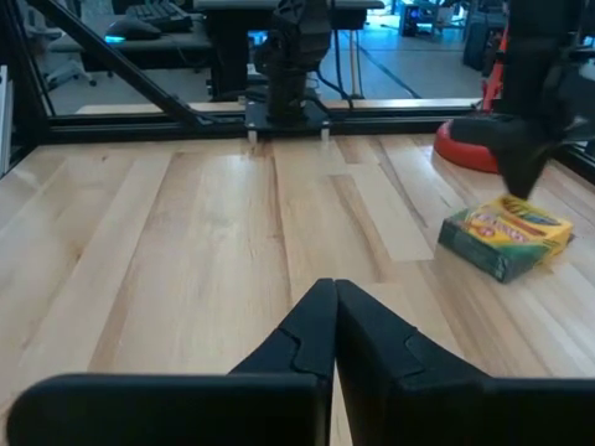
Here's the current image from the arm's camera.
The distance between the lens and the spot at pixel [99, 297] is 31.7 centimetres.
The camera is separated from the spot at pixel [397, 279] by 33.8 centimetres.
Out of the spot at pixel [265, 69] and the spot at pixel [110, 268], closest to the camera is the spot at pixel [110, 268].
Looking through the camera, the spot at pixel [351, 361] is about 8.1 centimetres away.
